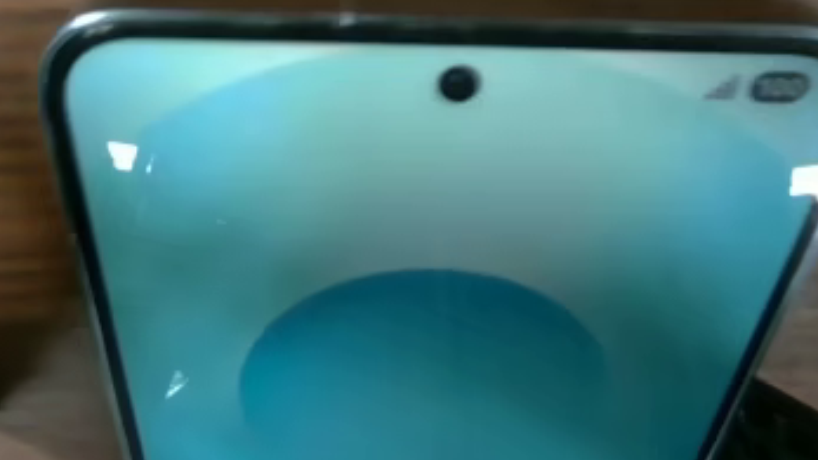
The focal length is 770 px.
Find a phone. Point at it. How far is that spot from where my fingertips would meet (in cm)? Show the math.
Where the fingertips would meet: at (333, 403), depth ≈ 9.5 cm
Phone: at (446, 225), depth ≈ 7.3 cm
Ahead = object depth - fingertip depth = 7.3 - 9.5 = -2.2 cm
Right of the fingertips ≈ 1.1 cm
Down from the fingertips ≈ -2.5 cm
Straight-line distance = sqrt(ahead^2 + right^2 + down^2) = sqrt((-2.2)^2 + 1.1^2 + (-2.5)^2) = 3.5 cm
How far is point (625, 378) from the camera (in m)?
0.084
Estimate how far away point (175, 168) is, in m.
0.071
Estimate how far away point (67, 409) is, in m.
0.102
